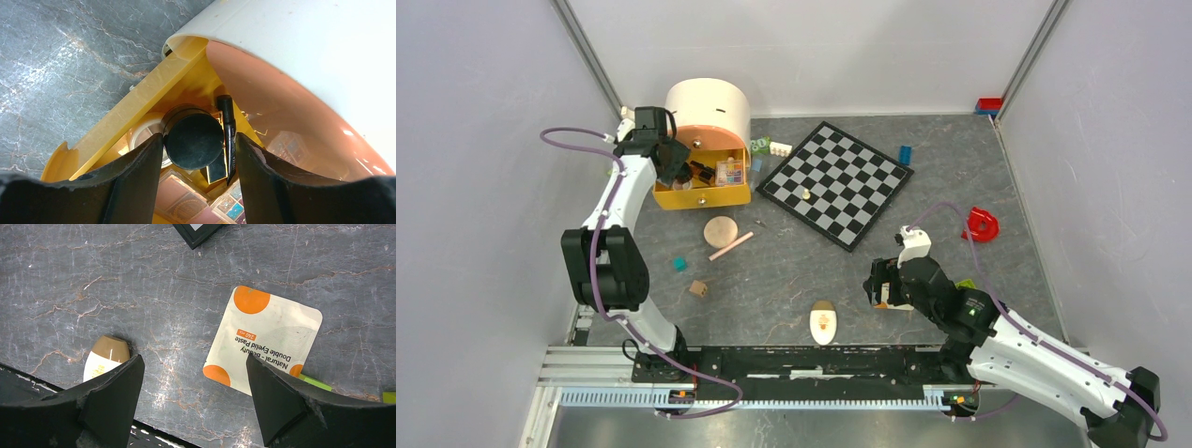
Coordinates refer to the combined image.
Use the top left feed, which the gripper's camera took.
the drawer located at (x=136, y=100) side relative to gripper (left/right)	left
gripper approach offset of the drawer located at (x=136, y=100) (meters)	0.011
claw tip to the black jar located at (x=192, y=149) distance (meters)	0.011
